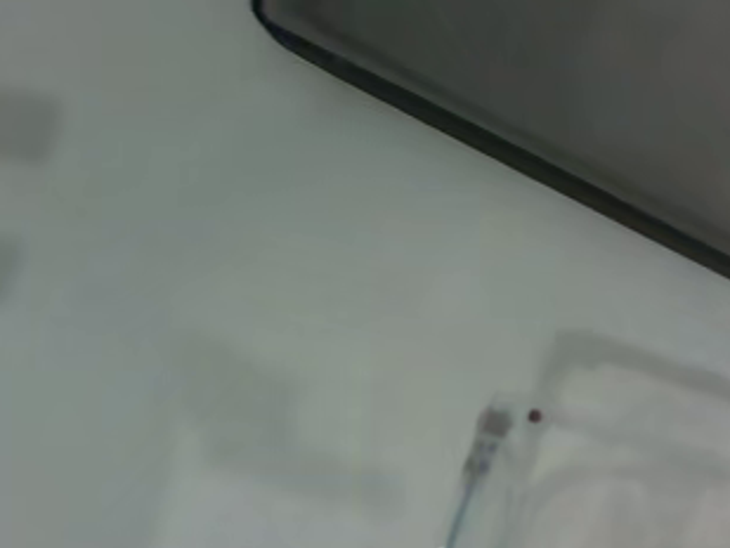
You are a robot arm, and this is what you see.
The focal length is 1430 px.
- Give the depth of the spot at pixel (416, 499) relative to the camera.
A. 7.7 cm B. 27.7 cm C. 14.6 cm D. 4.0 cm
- B. 27.7 cm
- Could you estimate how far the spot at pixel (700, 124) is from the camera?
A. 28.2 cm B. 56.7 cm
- A. 28.2 cm
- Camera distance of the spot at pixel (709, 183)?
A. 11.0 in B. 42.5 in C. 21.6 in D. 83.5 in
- A. 11.0 in
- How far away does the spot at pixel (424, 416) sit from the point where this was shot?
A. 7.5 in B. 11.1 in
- B. 11.1 in
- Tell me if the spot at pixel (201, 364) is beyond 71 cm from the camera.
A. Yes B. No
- B. No
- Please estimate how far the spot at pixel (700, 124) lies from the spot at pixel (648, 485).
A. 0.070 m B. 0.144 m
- A. 0.070 m
